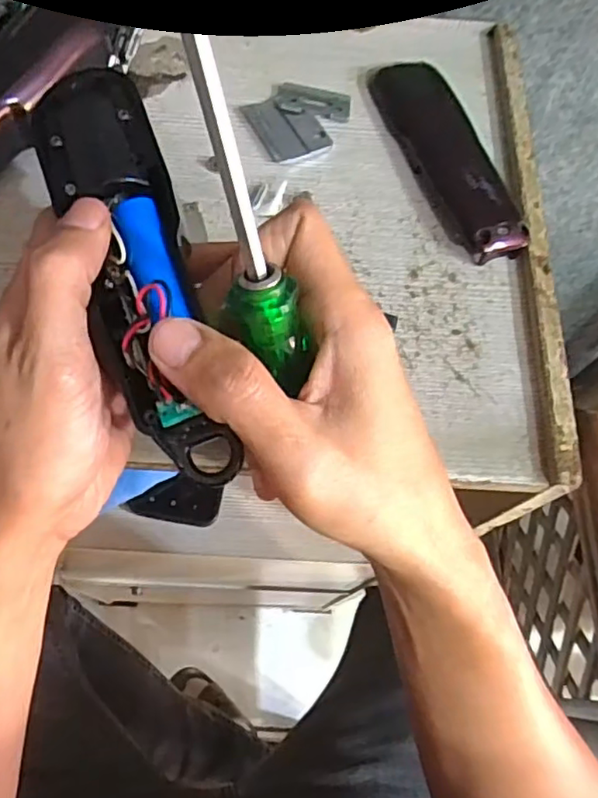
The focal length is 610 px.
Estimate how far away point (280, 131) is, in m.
0.349
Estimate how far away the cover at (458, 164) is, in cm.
34.2
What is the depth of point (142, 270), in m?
0.215
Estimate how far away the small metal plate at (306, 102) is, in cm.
36.6
